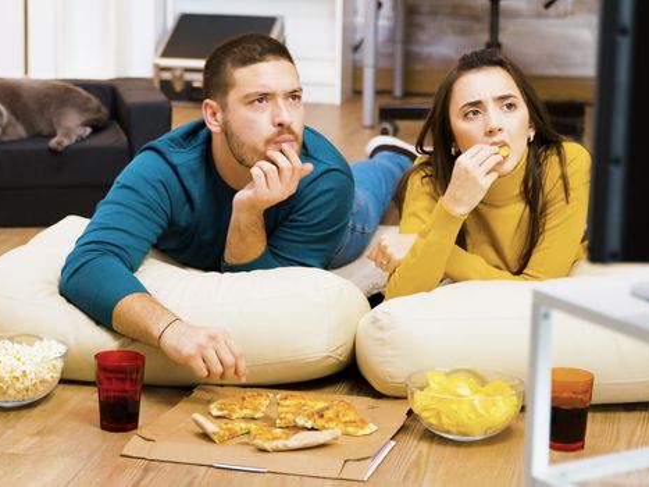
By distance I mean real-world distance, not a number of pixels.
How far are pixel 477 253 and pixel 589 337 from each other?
0.43 metres

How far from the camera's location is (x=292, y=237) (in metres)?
2.86

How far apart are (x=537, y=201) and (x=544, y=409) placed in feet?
4.20

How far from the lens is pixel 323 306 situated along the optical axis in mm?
2576

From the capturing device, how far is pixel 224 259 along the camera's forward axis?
285 cm

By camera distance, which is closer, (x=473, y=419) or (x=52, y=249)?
(x=473, y=419)

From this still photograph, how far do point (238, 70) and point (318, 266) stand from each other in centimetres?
47

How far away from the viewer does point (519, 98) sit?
270cm

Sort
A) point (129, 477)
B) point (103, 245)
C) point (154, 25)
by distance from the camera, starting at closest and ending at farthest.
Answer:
1. point (129, 477)
2. point (103, 245)
3. point (154, 25)

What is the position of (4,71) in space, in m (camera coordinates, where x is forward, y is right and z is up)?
(5.70, -1.36, 0.73)

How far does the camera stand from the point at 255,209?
2692 mm

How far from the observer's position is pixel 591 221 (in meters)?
1.34

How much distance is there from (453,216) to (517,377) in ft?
1.13

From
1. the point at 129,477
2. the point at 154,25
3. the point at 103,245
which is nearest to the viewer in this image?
the point at 129,477

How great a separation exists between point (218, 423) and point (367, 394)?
0.38 m

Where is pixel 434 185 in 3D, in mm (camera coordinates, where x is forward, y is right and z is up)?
(2819, 231, 122)

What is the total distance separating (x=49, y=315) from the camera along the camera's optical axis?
8.61 ft

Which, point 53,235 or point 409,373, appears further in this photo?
point 53,235

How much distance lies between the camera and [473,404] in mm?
2283

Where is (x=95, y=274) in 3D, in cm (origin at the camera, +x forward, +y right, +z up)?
(259, -44, -6)

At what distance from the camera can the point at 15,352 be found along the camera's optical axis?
8.09 feet

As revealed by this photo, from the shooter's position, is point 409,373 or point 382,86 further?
point 382,86

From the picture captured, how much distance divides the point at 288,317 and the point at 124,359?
0.35 m
